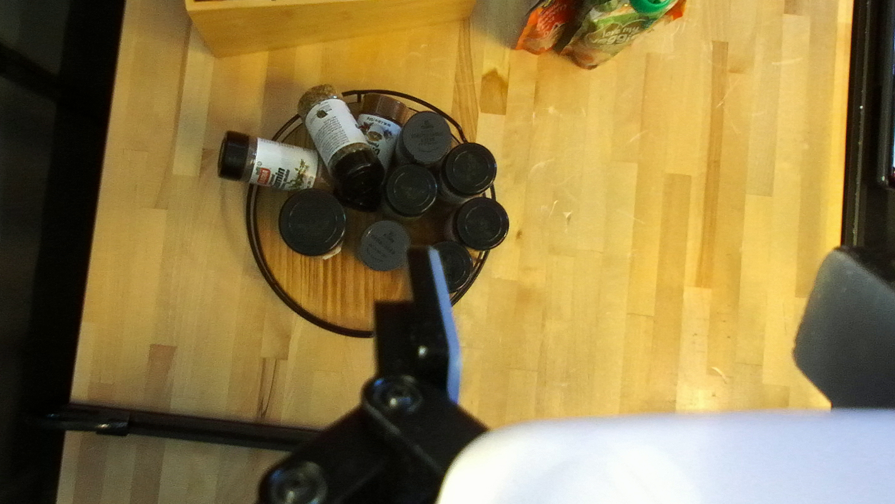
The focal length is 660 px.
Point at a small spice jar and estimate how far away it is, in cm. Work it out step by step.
Location: (312, 218)
Edges: (278, 216), (345, 228)
Apparent size = √((345 - 278)² + (228 - 216)²) = 68 px
Physical size ≈ 5.5 cm
Distance = focal length × physical size / apparent size = 660 × 5.5 / 68 = 53.4 cm
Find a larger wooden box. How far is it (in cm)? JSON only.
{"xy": [249, 24], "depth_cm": 62.4}
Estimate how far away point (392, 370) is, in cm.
11.3
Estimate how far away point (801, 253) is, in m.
0.677
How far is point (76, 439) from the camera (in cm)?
66.9
